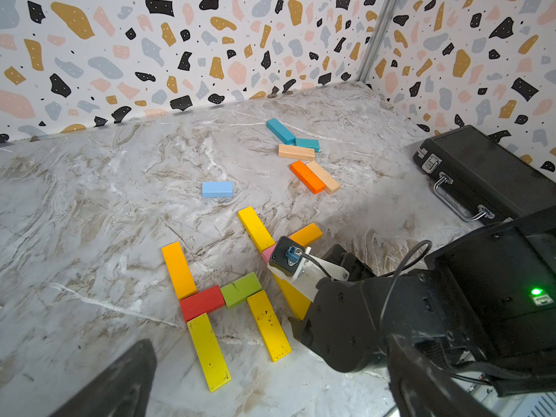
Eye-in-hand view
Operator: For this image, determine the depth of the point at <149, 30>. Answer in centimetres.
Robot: From the viewpoint of this photo, the point at <149, 30> is 49.5 cm away.
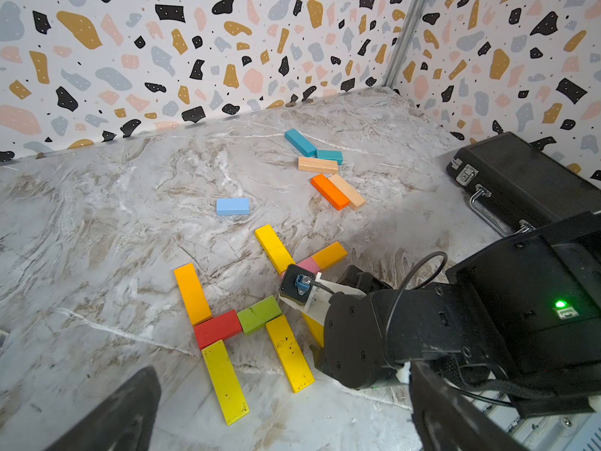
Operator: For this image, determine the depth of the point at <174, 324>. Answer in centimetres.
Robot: From the viewpoint of this photo, the point at <174, 324> is 34.1 cm away.
